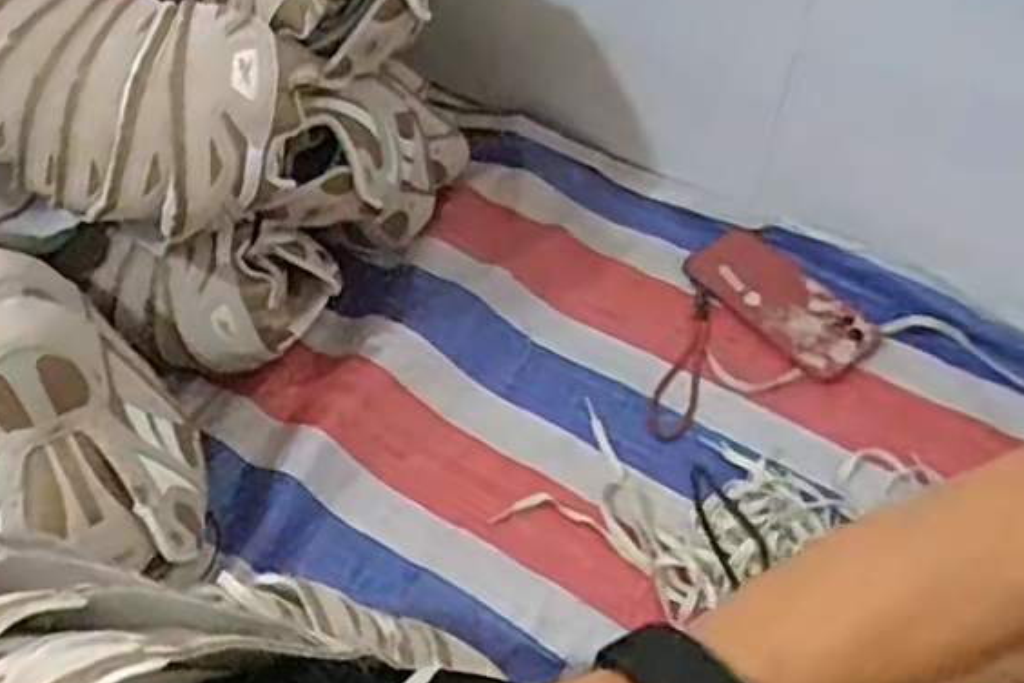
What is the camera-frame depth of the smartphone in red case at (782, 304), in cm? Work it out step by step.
Opposite edges: (711, 242), (860, 364)
True size across the view ≈ 16.4 cm
Size in pixels = sqrt((860 - 711)^2 + (364 - 242)^2) = 193 px
Focal length ≈ 1020 px
Distance = focal length * true size / size in pixels = 1020 * 16.4 / 193 = 86.7 cm
